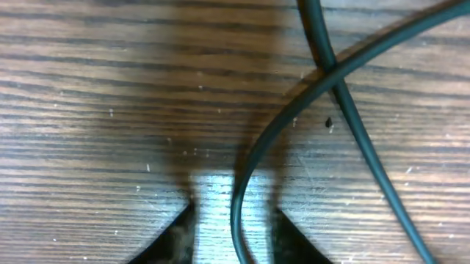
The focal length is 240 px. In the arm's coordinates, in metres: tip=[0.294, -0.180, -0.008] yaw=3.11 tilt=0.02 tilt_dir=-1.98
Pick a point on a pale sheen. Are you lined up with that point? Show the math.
Pale sheen: pixel (213, 202)
Going straight down, the gripper lands at: (233, 216)
Offset right in the image ≈ -0.008 m
Offset up in the image ≈ 0.007 m
Image right, in the arm's axes = (cos(yaw), sin(yaw)) = (cos(3.11), sin(3.11)) = (-1.000, 0.032)
Image up, in the arm's axes = (-sin(yaw), cos(yaw)) = (-0.032, -1.000)
Move = offset right × image right + offset up × image up = -0.008 × (-1.000, 0.032) + 0.007 × (-0.032, -1.000) = (0.008, -0.007) m
Goal = tip + move = (0.294, -0.180) + (0.008, -0.007) = (0.302, -0.187) m
Length of the move = √(0.008² + (-0.007)²) = 0.011 m
Lined up (within 0.02 m)? 0.011 < 0.02, so yes
